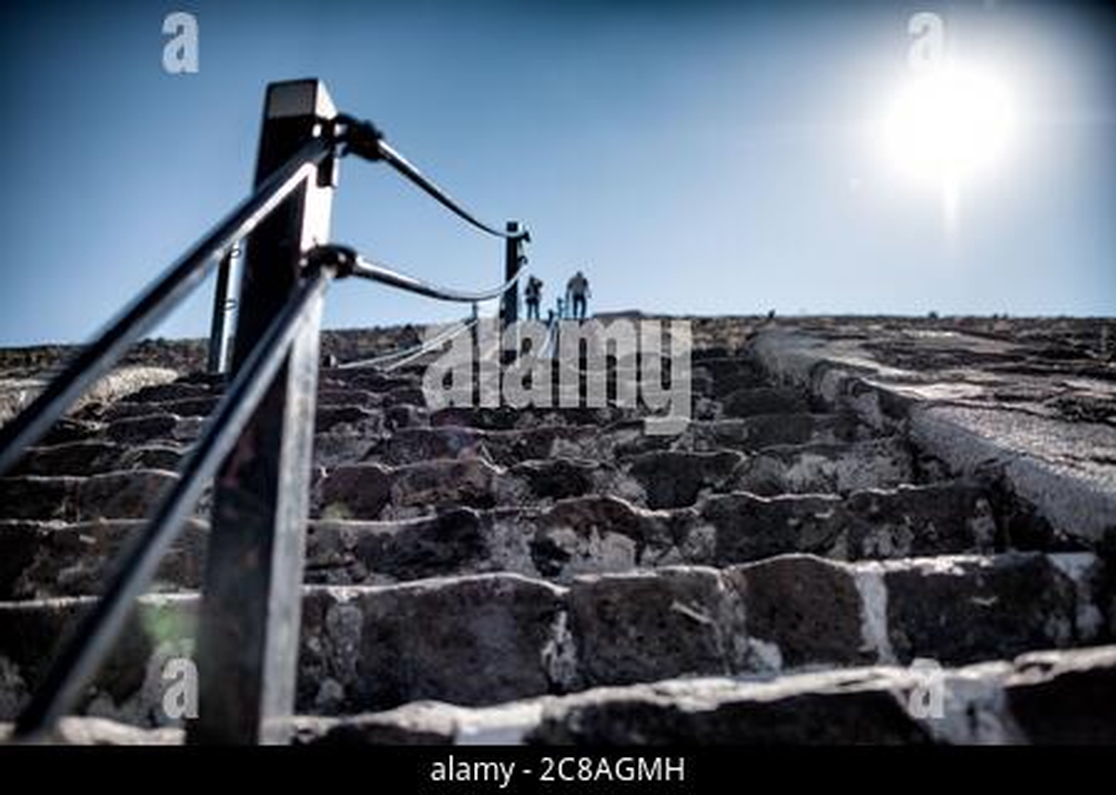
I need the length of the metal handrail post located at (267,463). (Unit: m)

0.95

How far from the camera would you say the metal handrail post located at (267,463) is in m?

1.26

